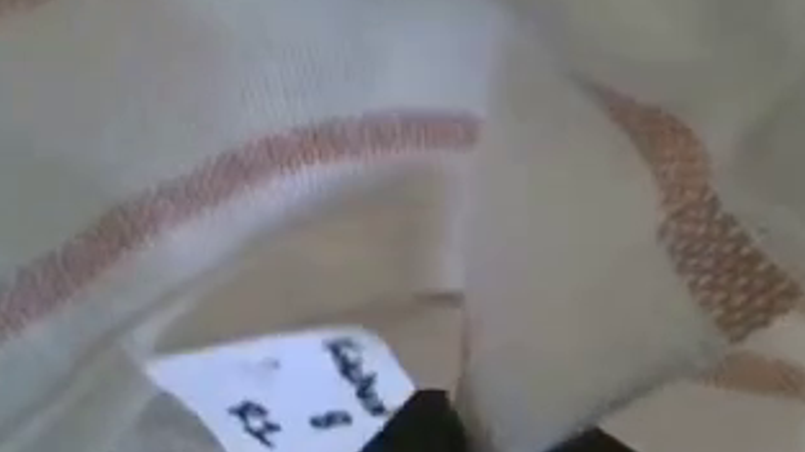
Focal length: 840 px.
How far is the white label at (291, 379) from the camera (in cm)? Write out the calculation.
Physical span: about 2.8 cm
Endpoints: (220, 442), (351, 327)
Apparent span = sqrt((351 - 220)^2 + (442 - 327)^2) = 174 px
Distance from the camera = focal length * physical span / apparent span = 840 * 2.8 / 174 = 13.5 cm
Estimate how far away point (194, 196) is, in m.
0.132
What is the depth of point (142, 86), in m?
0.132
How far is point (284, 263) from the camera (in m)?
0.140
